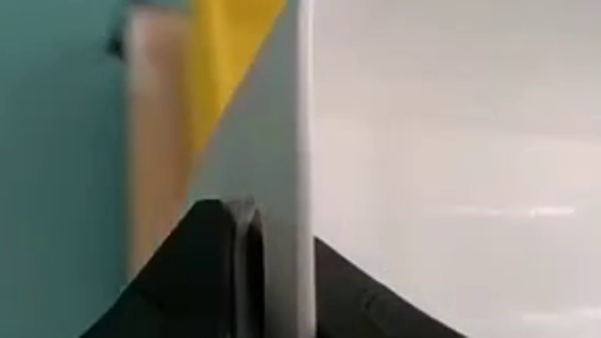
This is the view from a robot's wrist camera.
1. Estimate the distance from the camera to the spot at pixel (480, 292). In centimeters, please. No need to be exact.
21 centimeters.
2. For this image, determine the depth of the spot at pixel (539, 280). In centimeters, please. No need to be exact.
21 centimeters.
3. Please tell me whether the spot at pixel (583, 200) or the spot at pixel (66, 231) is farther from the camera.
The spot at pixel (66, 231).
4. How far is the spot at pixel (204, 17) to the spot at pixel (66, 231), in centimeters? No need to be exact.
13 centimeters.
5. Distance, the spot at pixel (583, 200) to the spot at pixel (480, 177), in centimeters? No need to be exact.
4 centimeters.
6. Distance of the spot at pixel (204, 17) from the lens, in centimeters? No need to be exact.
30 centimeters.
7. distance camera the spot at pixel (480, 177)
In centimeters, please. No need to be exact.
21 centimeters.
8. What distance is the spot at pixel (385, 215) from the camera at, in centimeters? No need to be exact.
20 centimeters.
